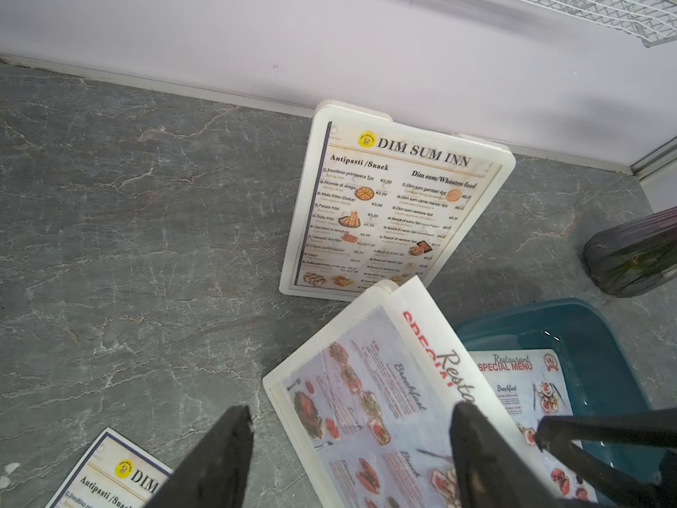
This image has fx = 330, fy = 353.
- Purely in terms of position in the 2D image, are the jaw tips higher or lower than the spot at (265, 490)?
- higher
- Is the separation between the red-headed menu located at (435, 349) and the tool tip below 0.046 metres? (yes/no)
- no
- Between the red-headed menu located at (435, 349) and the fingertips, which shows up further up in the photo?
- the red-headed menu located at (435, 349)
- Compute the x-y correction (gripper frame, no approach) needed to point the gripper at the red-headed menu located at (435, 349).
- 0.047 metres right, 0.038 metres down
